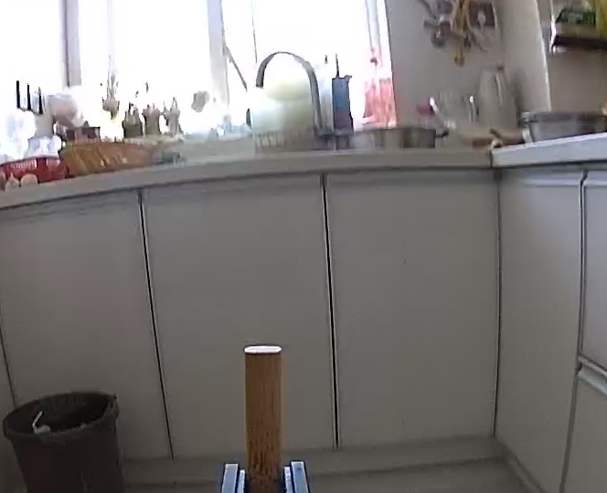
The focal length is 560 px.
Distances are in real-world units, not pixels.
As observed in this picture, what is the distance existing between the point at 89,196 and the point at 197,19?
0.945 meters

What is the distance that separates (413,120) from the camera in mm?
1745

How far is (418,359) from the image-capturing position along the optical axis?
1.273 m

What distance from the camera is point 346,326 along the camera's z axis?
1256mm

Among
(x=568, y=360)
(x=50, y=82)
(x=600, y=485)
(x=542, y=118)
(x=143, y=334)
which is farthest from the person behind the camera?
(x=50, y=82)

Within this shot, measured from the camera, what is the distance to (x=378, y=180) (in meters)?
1.229

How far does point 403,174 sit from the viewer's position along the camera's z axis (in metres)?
1.230

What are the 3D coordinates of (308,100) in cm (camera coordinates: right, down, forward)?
(1.8, -42.5, 160.4)

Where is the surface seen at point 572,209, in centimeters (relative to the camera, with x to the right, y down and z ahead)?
(46.5, -7.9, 90.0)

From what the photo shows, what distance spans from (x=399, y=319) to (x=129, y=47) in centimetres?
133.5

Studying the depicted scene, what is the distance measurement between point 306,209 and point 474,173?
391 millimetres

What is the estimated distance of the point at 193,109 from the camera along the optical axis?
1.784 m

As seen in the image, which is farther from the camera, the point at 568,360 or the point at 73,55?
the point at 73,55

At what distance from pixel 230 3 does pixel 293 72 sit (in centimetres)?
49.0

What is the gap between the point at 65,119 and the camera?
66.22 inches

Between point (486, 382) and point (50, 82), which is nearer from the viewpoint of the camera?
point (486, 382)

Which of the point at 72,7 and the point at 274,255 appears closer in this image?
the point at 274,255

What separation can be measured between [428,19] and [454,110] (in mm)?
366

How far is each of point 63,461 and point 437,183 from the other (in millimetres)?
982

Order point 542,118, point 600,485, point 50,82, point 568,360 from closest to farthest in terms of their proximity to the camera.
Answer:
point 600,485
point 568,360
point 542,118
point 50,82

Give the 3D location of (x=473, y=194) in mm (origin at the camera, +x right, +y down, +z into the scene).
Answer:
(384, -127, 1238)

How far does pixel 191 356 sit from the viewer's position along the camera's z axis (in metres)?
1.247

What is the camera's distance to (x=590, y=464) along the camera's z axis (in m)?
0.824
